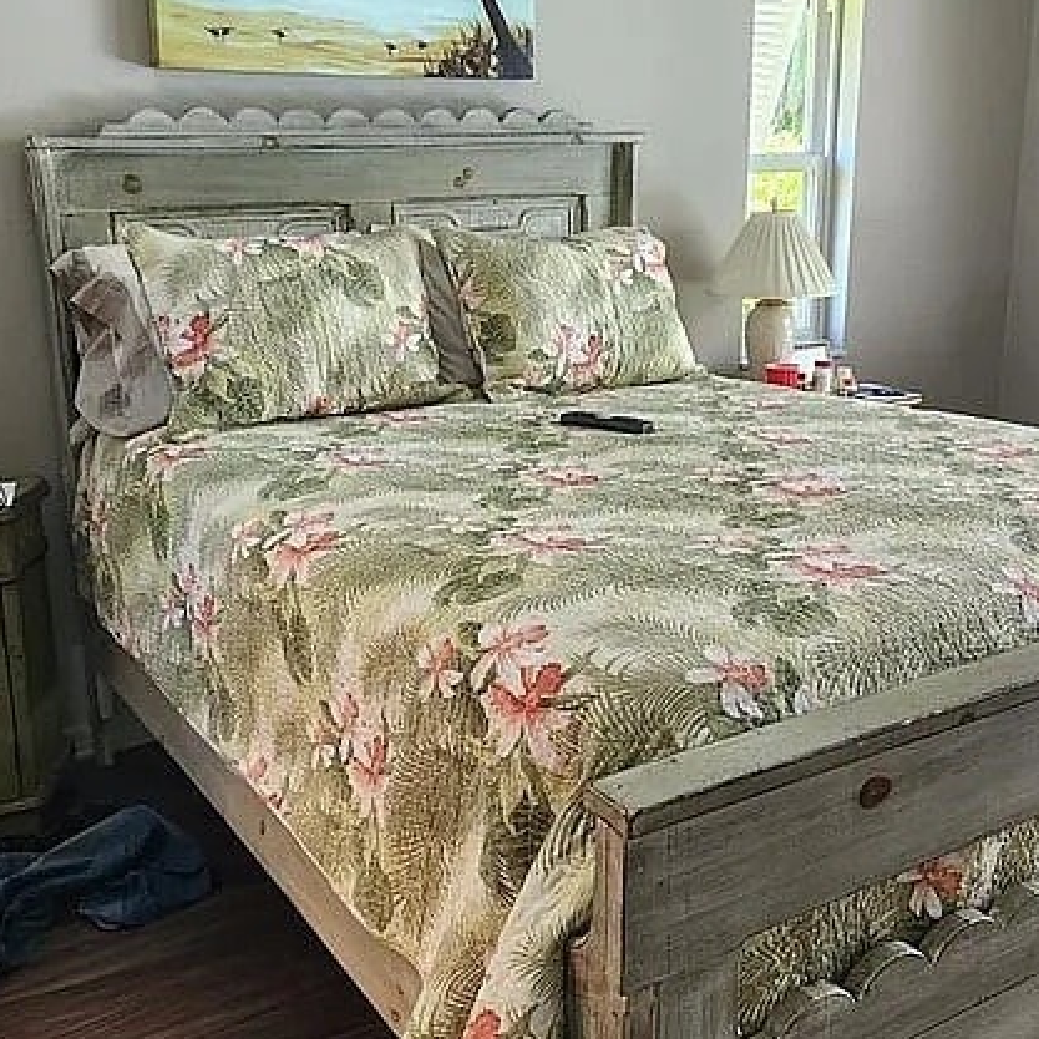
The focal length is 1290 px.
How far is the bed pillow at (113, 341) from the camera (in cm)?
250.0
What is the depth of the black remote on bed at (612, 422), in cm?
239.6
